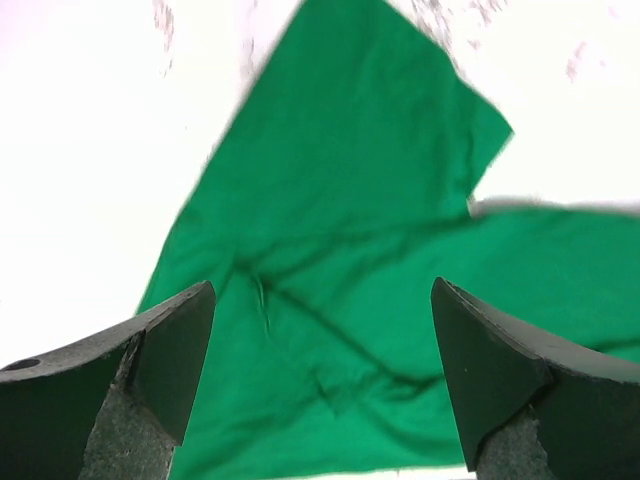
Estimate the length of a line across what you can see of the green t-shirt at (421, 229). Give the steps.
Actual size ≈ 35.0 cm
Endpoints: (164, 248), (611, 216)
Apparent size = √((611 − 164)² + (248 − 216)²) = 448 px
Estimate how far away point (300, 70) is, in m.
0.231
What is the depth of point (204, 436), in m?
0.331
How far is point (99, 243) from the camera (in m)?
0.254
